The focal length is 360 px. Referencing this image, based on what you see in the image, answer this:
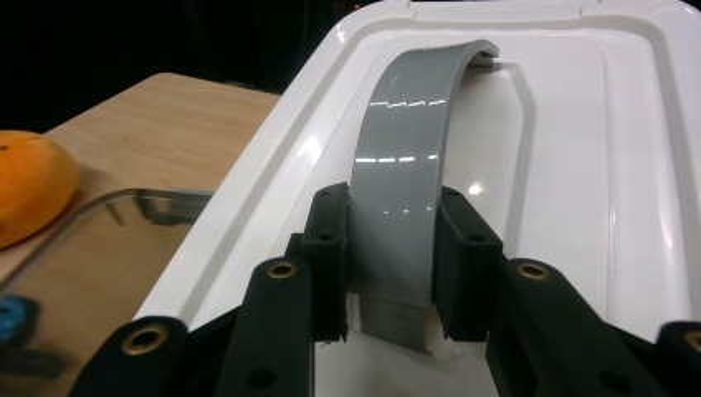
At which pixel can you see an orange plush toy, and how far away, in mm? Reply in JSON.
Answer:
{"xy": [28, 187], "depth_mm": 373}

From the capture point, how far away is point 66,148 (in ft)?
1.76

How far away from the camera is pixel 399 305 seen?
9.4 cm

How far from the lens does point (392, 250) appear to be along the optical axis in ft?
0.30

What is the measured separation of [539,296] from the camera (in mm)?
64

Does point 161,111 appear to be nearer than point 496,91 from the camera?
No

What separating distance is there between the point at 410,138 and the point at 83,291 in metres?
0.39

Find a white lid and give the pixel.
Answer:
[579, 141]

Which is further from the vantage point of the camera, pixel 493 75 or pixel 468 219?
pixel 493 75

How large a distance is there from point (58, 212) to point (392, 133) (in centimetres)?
47.1

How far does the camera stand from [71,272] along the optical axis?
36.6 centimetres

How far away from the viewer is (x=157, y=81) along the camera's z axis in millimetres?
685

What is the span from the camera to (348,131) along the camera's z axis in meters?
0.18

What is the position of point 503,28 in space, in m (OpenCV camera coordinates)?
(0.088, -0.098, 0.206)

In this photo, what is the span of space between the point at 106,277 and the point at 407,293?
1.238 ft

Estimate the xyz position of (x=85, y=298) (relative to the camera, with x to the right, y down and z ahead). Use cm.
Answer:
(-25.4, 9.7, 34.2)

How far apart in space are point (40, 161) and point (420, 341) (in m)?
0.46

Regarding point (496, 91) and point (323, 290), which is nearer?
point (323, 290)

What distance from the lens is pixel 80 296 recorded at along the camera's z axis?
0.34 meters
